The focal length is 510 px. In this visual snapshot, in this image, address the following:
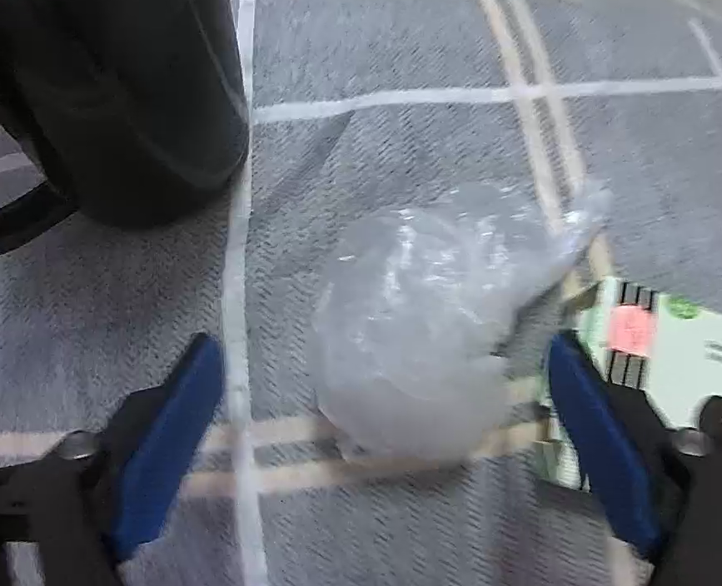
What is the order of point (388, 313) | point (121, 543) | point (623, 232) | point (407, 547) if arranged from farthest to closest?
point (623, 232)
point (407, 547)
point (388, 313)
point (121, 543)

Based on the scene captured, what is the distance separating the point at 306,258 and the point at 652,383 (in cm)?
11.9

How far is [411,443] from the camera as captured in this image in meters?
0.12

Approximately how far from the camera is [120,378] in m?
0.15

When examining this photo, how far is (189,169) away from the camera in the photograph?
14.9 cm

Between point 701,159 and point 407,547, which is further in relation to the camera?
point 701,159

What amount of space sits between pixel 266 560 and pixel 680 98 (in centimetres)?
25.8

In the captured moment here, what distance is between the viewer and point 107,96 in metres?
0.11

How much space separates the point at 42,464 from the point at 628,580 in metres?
0.17

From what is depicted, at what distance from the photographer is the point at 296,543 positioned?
140 mm

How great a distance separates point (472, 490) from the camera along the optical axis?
0.15 meters

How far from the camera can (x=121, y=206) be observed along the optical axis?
0.15 metres

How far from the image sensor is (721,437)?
0.13 m

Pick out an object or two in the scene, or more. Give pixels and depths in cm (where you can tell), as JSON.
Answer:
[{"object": "crumpled clear plastic bag", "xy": [426, 335]}, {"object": "black mug", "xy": [102, 43], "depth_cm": 9.1}, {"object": "grey checked cloth", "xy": [393, 584], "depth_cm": 13.7}]

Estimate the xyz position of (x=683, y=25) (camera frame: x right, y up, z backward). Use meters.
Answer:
(0.182, 0.144, -0.216)

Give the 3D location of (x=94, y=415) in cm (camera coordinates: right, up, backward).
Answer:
(-8.6, -4.3, -14.7)

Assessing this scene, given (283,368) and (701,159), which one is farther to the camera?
(701,159)

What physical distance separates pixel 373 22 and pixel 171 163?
118 millimetres
